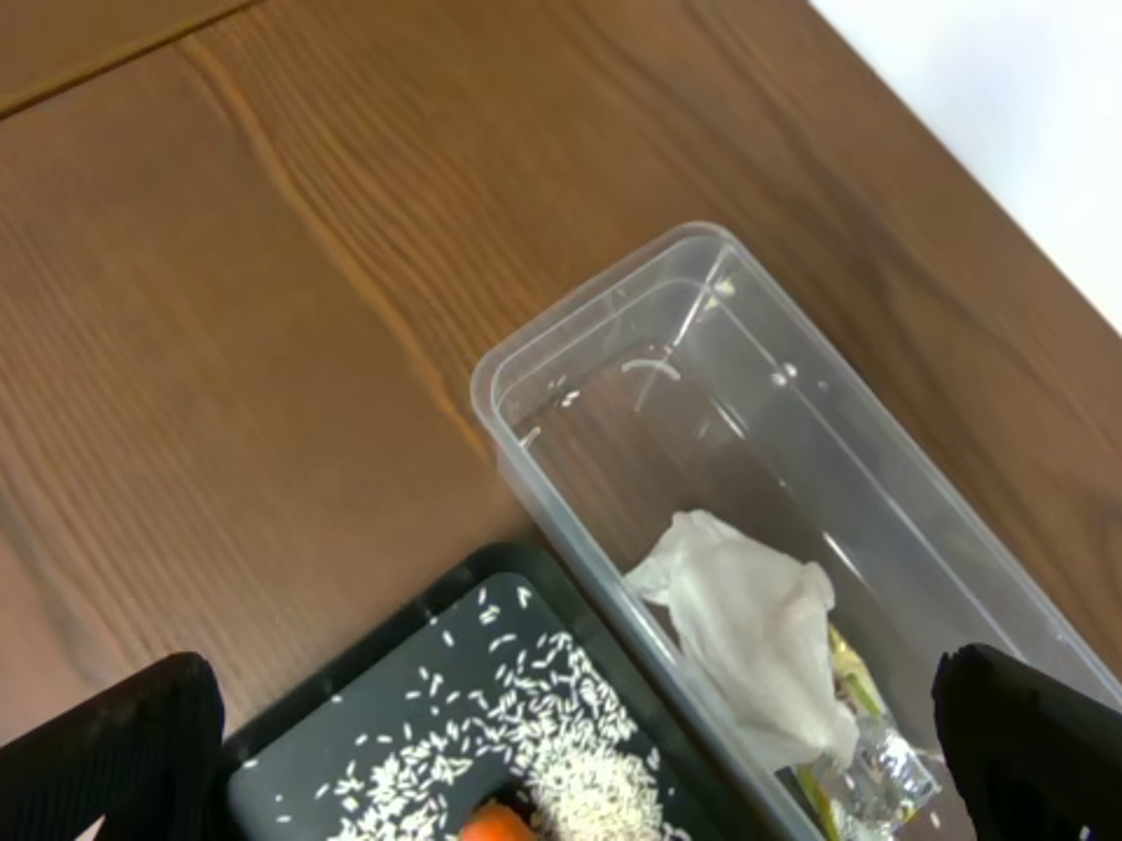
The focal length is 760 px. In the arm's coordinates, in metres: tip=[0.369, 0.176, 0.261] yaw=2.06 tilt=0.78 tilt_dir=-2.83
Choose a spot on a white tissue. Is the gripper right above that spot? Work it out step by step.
White tissue: at (749, 599)
Where the gripper would land: (475, 668)
Gap right in the image ≈ 0.120 m
Gap up in the image ≈ 0.031 m
Image right, in the arm's axes = (cos(yaw), sin(yaw)) = (cos(2.06), sin(2.06)) = (-0.470, 0.883)
Image up, in the arm's axes = (-sin(yaw), cos(yaw)) = (-0.883, -0.470)
Move = gap right × image right + gap up × image up = 0.120 × (-0.470, 0.883) + 0.031 × (-0.883, -0.470) = (-0.084, 0.091) m
New position = tip + move = (0.369, 0.176) + (-0.084, 0.091) = (0.285, 0.267) m
Length of the move = √((-0.084)² + 0.091²) = 0.124 m
Lined up (within 0.02 m)? 0.124 ≥ 0.02, so no
